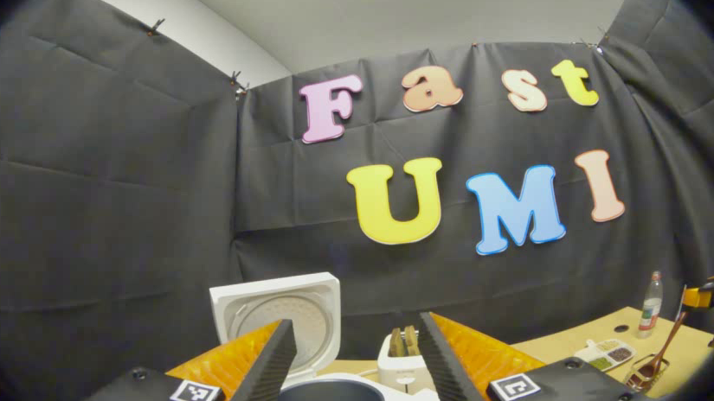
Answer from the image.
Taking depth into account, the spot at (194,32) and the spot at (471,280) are 2720 millimeters apart.
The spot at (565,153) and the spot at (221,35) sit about 2862 millimeters from each other.
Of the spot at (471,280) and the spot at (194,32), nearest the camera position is the spot at (471,280).
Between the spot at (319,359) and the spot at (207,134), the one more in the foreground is the spot at (319,359).
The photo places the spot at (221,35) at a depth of 1959 millimeters.
